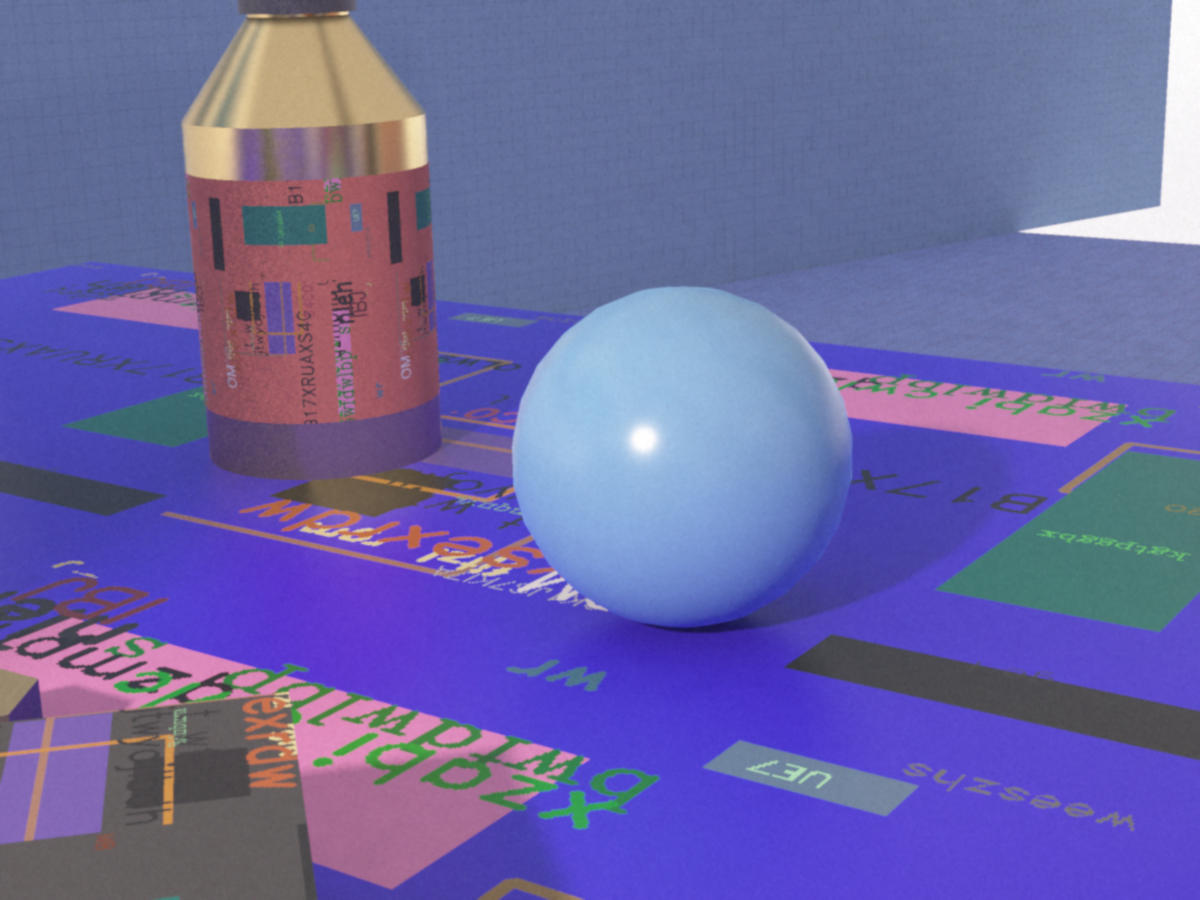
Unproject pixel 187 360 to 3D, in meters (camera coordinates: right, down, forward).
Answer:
(-0.138, -0.030, 0.606)

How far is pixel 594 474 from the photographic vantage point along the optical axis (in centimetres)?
32.7

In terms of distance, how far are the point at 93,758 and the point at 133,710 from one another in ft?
0.05

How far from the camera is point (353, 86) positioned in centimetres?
45.0

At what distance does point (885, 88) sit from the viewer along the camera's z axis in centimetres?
447.4

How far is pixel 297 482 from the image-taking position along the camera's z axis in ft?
1.52

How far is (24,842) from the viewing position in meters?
0.21

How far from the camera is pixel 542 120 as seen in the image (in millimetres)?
3841

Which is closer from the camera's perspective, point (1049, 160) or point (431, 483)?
point (431, 483)

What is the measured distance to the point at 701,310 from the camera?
13.25 inches

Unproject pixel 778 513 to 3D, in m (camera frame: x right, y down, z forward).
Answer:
(0.032, 0.012, 0.328)

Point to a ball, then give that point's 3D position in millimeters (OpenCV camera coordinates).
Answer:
(682,456), at (15, 1, 322)

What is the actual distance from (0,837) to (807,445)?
167mm

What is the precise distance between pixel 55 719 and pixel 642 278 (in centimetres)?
388.4

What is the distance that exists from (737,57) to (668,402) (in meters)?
3.94

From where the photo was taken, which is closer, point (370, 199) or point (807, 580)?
point (807, 580)

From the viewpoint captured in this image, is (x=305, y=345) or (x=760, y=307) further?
(x=305, y=345)

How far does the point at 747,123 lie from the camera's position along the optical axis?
4209 mm
